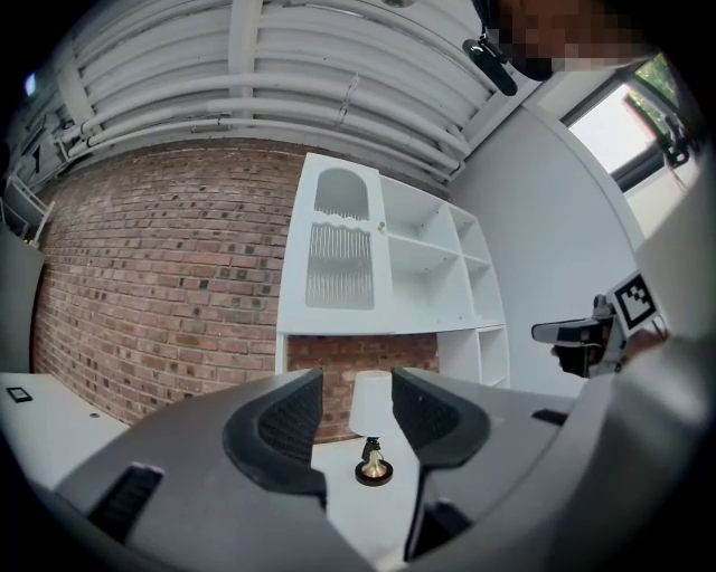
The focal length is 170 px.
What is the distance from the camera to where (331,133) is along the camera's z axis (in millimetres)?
938

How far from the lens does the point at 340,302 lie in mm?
423

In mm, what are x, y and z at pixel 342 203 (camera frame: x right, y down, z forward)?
(-49, -268, 521)

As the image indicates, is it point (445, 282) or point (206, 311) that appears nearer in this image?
point (206, 311)

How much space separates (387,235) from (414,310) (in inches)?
16.76

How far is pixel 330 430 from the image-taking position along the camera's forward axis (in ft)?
1.897

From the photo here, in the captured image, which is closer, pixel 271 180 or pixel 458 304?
pixel 458 304

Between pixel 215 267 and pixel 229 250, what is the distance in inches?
3.94

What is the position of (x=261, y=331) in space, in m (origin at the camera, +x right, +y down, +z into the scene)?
(-0.389, 0.186, 0.614)

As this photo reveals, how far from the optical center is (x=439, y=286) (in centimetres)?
79.6

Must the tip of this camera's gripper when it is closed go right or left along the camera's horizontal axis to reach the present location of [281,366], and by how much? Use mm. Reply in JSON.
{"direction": "left", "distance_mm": 181}

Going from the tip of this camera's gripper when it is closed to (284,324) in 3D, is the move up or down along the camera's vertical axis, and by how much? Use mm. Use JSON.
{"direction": "down", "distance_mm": 35}

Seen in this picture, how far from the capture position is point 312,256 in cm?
43.4

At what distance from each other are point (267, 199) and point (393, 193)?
65.8cm

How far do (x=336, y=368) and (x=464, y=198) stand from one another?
1747 mm

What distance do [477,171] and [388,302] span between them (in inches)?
65.68

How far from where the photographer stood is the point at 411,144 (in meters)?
1.000

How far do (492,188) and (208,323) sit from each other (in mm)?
2042

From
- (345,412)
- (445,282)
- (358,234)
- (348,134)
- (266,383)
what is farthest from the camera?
(348,134)

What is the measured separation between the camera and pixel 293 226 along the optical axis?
435 mm

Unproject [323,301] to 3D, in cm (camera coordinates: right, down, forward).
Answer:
(-8.4, 3.9, 40.9)

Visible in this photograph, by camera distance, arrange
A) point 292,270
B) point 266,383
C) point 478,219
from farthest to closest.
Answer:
point 478,219 > point 292,270 > point 266,383

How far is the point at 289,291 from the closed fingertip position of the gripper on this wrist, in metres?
0.324

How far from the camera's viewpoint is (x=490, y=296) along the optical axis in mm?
782

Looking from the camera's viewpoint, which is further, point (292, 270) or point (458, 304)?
point (458, 304)

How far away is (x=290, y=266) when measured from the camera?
40.1 cm

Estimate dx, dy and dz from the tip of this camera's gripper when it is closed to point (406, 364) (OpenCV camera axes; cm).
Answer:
(23.6, 34.6, 67.4)
